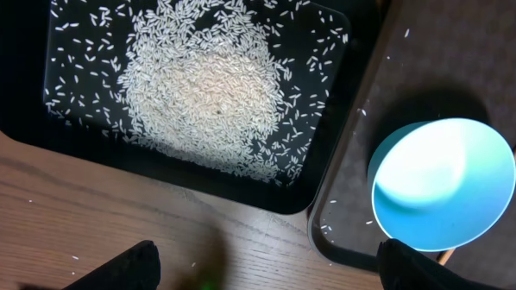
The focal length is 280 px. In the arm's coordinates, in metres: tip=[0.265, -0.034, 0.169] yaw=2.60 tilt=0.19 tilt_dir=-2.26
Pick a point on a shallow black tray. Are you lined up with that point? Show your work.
Shallow black tray: at (24, 122)
Going straight down, the gripper lands at: (260, 141)
Offset right in the image ≈ -0.208 m
Offset up in the image ≈ 0.020 m
Image right, in the arm's axes = (cos(yaw), sin(yaw)) = (cos(2.60), sin(2.60)) = (-0.857, 0.516)
Image up, in the arm's axes = (-sin(yaw), cos(yaw)) = (-0.516, -0.857)
Move = offset right × image right + offset up × image up = -0.208 × (-0.857, 0.516) + 0.020 × (-0.516, -0.857) = (0.168, -0.124) m
Goal = tip + move = (0.265, -0.034) + (0.168, -0.124) = (0.433, -0.158) m
Distance to move = √(0.168² + (-0.124)²) = 0.209 m
Lined up (within 0.02 m)? 0.209 ≥ 0.02, so no
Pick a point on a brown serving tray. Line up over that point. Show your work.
Brown serving tray: at (459, 69)
Going straight down, the gripper lands at: (260, 141)
Offset right in the image ≈ 0.178 m
Offset up in the image ≈ 0.069 m
Image right, in the arm's axes = (cos(yaw), sin(yaw)) = (cos(2.60), sin(2.60)) = (-0.857, 0.516)
Image up, in the arm's axes = (-sin(yaw), cos(yaw)) = (-0.516, -0.857)
Move = offset right × image right + offset up × image up = 0.178 × (-0.857, 0.516) + 0.069 × (-0.516, -0.857) = (-0.188, 0.033) m
Goal = tip + move = (0.265, -0.034) + (-0.188, 0.033) = (0.077, -0.001) m
Distance to move = √((-0.188)² + 0.033²) = 0.191 m
Lined up before moving (within 0.02 m)? 0.191 ≥ 0.02, so no
